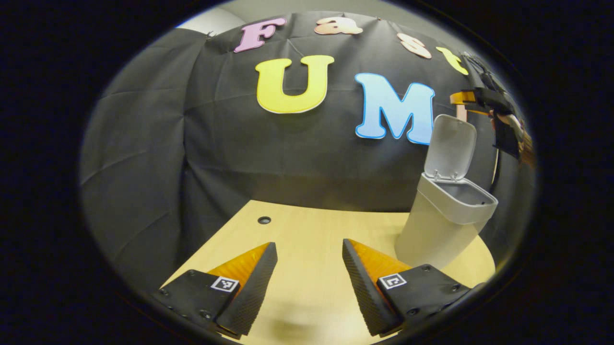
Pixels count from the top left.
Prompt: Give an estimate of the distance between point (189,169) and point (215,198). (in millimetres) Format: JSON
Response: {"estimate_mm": 286}

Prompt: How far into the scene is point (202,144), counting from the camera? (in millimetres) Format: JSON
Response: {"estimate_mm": 731}

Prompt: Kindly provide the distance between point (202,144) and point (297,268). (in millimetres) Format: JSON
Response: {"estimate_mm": 860}

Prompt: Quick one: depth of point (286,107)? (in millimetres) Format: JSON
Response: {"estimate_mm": 572}

